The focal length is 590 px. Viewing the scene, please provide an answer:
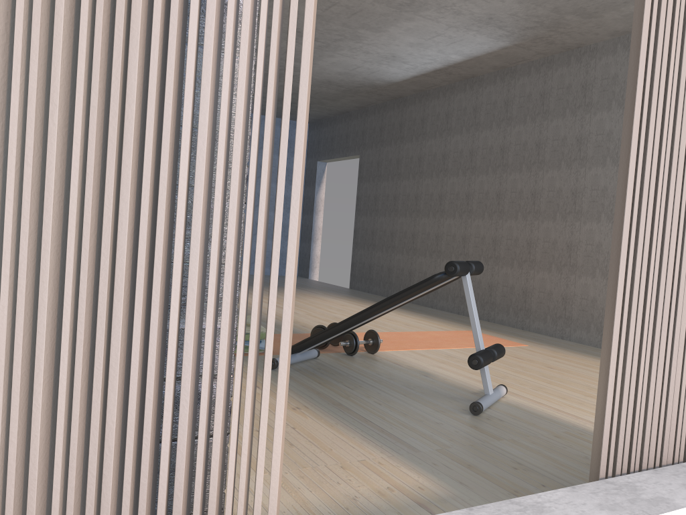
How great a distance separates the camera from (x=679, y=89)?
1622 millimetres

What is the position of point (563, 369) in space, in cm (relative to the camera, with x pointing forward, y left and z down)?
(422, -156, 80)

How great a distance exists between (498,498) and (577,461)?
0.60m

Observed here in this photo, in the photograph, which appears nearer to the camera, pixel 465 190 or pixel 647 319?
pixel 647 319

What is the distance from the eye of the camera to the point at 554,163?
5.82m

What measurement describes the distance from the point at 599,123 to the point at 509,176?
1.14 meters

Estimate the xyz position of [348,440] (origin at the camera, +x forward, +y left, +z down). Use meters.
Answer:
(2.44, -0.02, 0.75)

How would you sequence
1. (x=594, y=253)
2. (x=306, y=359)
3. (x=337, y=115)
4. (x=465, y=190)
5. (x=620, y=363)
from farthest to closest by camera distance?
(x=337, y=115)
(x=465, y=190)
(x=594, y=253)
(x=306, y=359)
(x=620, y=363)

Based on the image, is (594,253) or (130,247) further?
(594,253)

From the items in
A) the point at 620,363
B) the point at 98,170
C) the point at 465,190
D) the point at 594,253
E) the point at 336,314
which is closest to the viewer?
the point at 98,170

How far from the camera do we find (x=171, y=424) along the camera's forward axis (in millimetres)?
1004

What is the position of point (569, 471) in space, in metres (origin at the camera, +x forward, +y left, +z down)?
(2.29, -0.87, 0.82)

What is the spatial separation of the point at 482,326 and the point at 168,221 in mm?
5423

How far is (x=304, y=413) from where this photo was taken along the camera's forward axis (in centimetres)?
276

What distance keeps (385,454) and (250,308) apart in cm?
400

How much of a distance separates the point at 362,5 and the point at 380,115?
3.65 m

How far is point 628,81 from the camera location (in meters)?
1.59

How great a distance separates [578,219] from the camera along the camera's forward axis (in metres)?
5.55

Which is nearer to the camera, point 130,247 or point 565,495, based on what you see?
point 130,247

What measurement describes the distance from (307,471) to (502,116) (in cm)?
528

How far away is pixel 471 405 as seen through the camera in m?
2.93

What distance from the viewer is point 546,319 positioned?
19.1 feet

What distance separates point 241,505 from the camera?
1.08m
